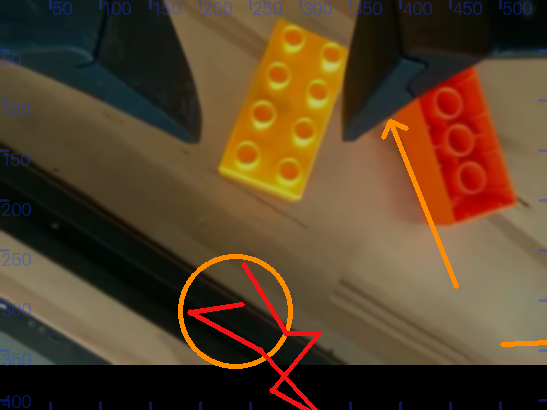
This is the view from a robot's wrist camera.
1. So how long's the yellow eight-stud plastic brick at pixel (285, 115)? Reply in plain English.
Around 0.063 m, longest side.
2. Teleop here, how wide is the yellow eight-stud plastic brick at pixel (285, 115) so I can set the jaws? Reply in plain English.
0.032 m, roughly.
